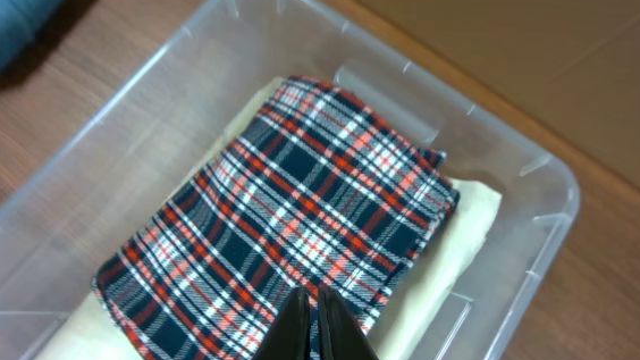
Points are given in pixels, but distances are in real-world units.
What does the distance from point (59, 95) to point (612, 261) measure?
1.876ft

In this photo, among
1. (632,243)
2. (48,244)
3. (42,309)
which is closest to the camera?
(48,244)

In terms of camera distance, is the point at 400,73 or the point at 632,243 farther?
the point at 632,243

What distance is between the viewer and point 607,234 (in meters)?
0.36

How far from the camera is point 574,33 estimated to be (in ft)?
0.91

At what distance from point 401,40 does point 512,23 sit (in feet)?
0.41

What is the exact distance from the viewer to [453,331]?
0.23 m

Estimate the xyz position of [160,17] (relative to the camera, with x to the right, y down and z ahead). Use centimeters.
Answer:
(-17.3, -17.6, 39.3)

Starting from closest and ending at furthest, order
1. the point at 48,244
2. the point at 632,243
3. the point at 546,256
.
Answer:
the point at 546,256 < the point at 48,244 < the point at 632,243

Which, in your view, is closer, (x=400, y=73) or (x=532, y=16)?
(x=400, y=73)

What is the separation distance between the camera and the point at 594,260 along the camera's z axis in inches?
14.05

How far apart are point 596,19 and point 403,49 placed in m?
0.18

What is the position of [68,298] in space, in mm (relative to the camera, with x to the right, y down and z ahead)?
(-200, 94, 294)

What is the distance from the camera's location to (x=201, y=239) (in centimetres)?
26.7

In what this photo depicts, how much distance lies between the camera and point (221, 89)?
0.31 meters

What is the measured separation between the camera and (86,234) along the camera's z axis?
0.899ft

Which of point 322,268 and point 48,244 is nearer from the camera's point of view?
point 322,268

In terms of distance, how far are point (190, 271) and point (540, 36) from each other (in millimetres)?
330

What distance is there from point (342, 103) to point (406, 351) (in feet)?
0.56

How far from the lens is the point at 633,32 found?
9.84 inches

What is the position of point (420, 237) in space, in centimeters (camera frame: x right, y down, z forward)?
(6.4, 3.7, 23.7)

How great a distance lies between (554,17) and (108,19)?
1.400ft

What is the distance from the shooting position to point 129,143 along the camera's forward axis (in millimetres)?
260
